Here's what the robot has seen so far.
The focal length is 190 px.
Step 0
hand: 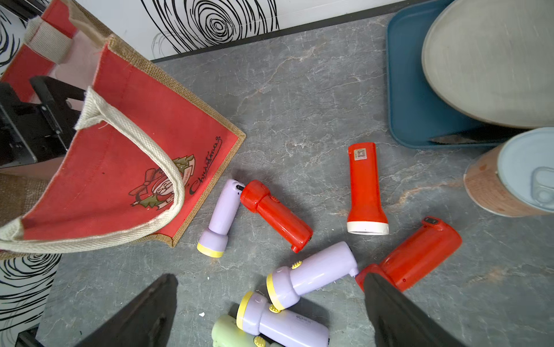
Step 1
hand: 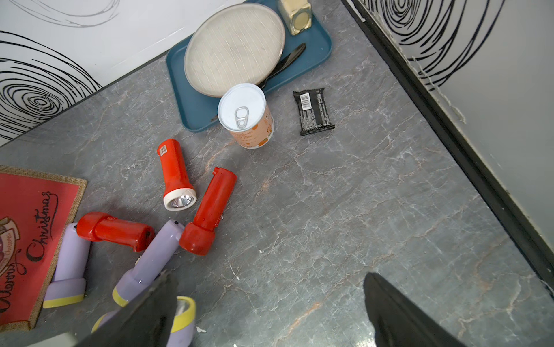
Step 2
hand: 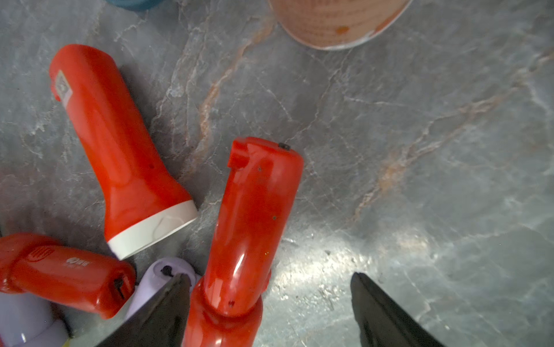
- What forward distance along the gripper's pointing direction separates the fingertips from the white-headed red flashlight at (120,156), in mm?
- 38 mm.
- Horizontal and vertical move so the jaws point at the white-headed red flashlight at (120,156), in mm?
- Left by 86 mm, up by 47 mm.
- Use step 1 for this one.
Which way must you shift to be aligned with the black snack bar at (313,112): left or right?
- Right.
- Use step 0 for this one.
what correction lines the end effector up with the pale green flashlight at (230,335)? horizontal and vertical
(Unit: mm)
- Left by 59 mm, down by 227 mm.
